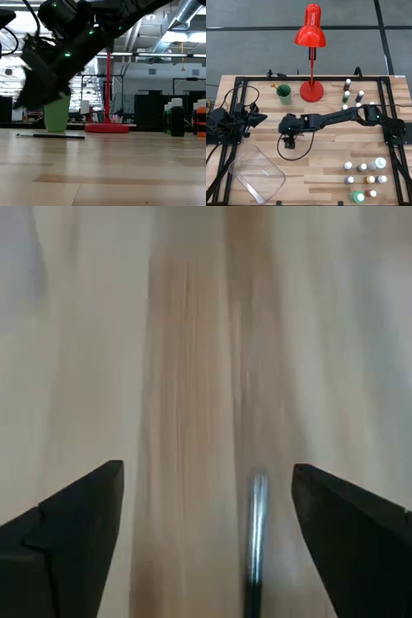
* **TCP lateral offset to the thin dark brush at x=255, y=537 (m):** 0.023 to the right
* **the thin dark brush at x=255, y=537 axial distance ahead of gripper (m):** 0.033
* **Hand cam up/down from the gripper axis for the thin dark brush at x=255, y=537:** down
